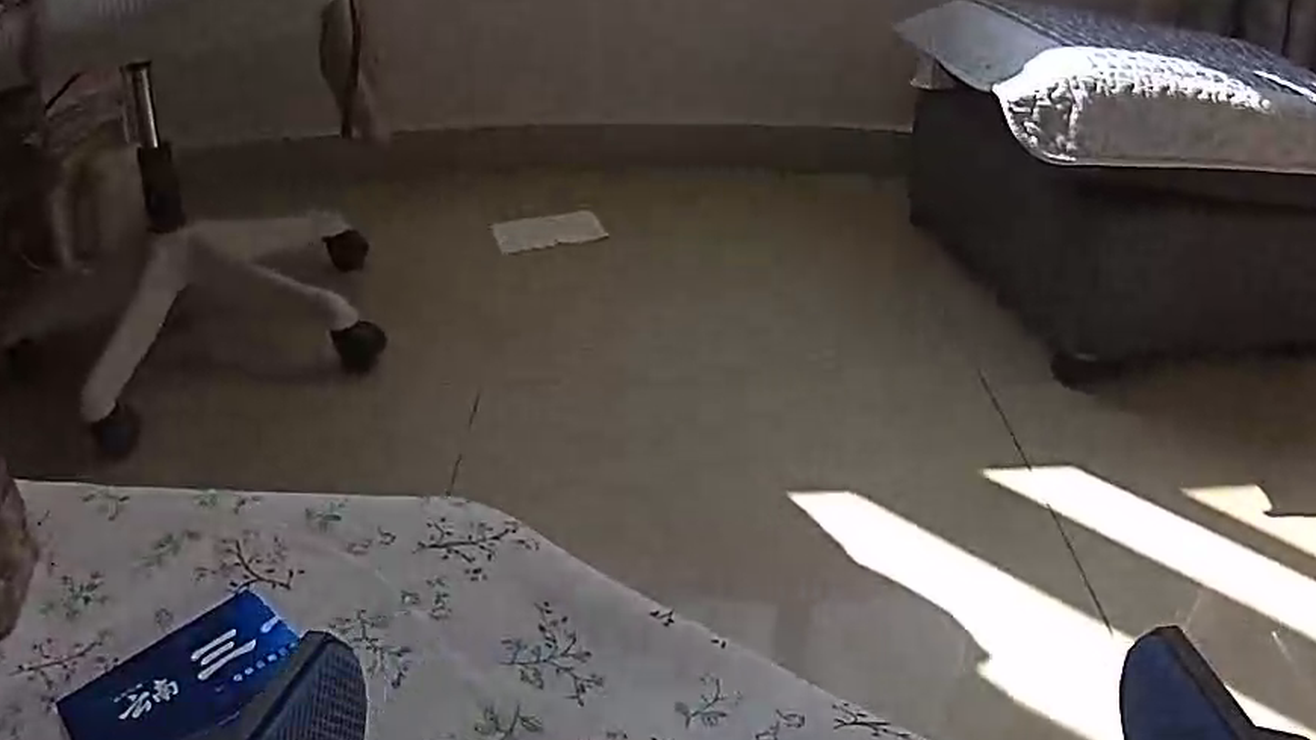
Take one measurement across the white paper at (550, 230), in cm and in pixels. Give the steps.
True size ≈ 16.7 cm
Edges: (495, 239), (601, 223)
Size in pixels = √((601 − 495)² + (239 − 223)²) = 107 px
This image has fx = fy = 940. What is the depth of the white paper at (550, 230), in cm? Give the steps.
Depth = focal length × true size / size in pixels = 940 × 16.7 / 107 = 146.7 cm
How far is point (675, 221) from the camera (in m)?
1.452
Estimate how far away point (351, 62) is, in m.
0.985
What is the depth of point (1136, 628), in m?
0.731
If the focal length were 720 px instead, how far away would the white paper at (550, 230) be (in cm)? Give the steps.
Depth = focal length × true size / size in pixels = 720 × 16.7 / 107 = 112.4 cm
